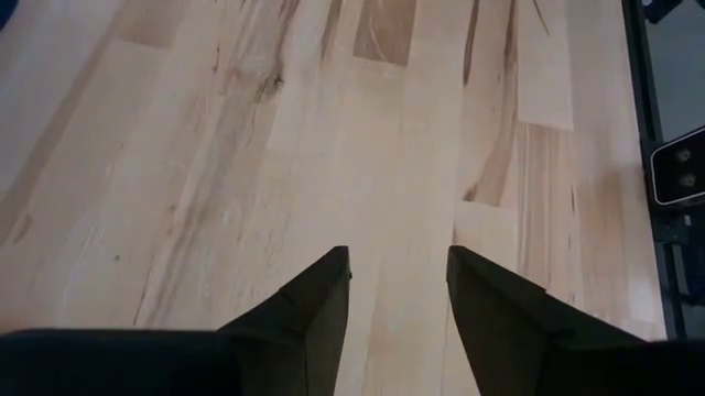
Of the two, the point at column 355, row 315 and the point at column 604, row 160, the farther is the point at column 604, row 160.
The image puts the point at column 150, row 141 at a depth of 9.2 inches.
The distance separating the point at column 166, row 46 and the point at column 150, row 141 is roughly 3.1 inches.
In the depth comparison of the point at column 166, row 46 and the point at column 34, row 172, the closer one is the point at column 34, row 172.
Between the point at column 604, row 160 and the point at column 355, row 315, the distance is 8.5 inches.
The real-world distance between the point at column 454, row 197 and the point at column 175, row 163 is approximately 7.3 inches.
